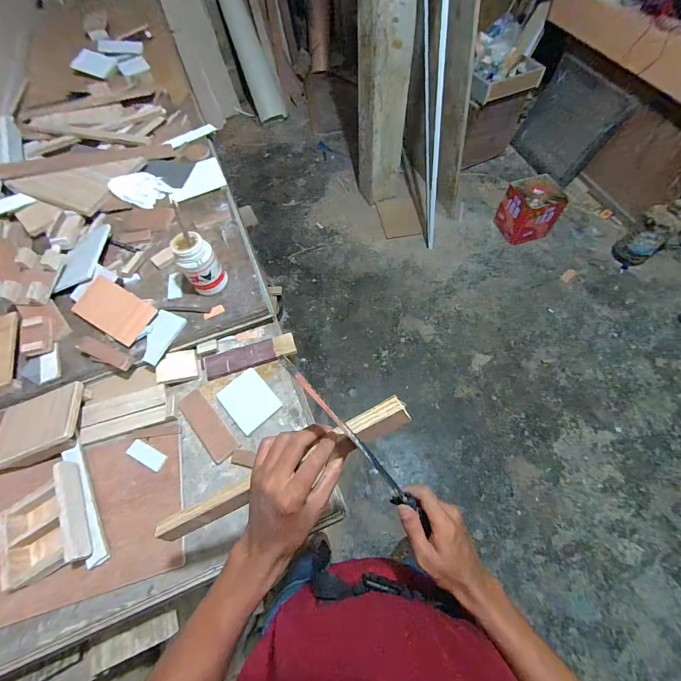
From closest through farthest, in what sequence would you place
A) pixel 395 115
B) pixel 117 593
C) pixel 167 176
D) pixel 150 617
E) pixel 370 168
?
pixel 117 593 < pixel 150 617 < pixel 167 176 < pixel 395 115 < pixel 370 168

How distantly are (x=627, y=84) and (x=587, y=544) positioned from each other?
2217mm

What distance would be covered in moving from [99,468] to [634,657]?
164.6cm

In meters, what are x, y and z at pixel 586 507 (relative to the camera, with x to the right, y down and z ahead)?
(0.945, 0.641, 1.229)

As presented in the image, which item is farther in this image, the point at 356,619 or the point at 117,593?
the point at 117,593

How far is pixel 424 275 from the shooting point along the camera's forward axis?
1.82 metres

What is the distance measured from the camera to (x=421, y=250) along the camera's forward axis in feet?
6.12

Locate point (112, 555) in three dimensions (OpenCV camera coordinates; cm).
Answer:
(-39.4, 37.3, 55.5)

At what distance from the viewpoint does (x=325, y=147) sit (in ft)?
7.82

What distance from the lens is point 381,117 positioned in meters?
1.65

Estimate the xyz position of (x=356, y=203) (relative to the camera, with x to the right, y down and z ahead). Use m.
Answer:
(0.106, -0.888, 2.079)

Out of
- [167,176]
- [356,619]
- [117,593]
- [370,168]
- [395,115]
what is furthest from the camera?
[370,168]

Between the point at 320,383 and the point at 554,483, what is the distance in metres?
1.06

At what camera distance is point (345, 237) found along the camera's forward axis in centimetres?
196.2

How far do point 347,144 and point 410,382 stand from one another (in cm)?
190.7

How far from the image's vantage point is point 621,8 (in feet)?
5.25

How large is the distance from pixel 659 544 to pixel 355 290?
1602 millimetres

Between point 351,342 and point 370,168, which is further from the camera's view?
point 370,168

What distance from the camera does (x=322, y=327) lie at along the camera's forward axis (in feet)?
5.38

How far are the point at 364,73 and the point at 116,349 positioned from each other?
5.357ft

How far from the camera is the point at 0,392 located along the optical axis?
635 millimetres

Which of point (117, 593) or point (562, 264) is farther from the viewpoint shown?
point (562, 264)

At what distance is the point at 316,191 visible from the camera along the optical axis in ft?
7.18
